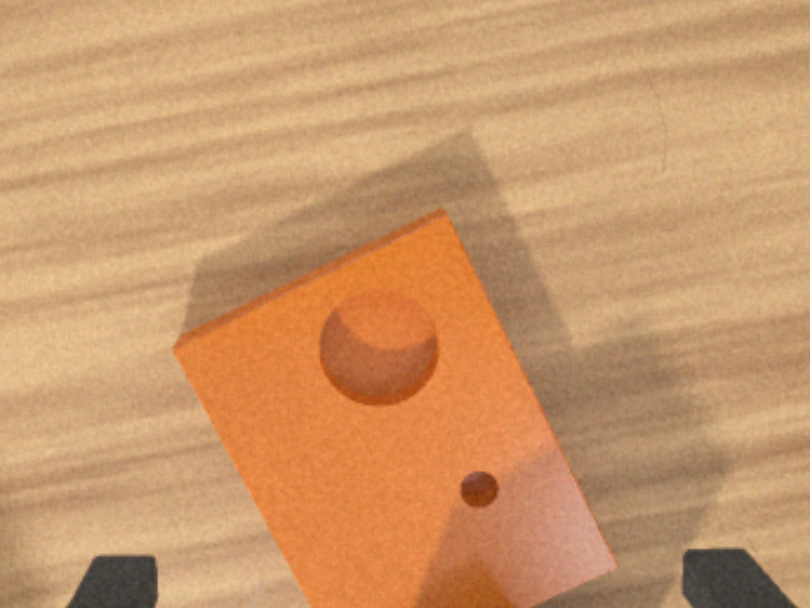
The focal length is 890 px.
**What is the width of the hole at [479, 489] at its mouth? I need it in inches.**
Approx. 0.3 inches.

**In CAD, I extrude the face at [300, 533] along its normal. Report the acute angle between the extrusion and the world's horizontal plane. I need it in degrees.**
Approx. 90 deg.

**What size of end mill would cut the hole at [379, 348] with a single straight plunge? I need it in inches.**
Approx. 1.0 inches.

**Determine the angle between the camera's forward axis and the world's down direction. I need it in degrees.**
Approx. 14 deg.

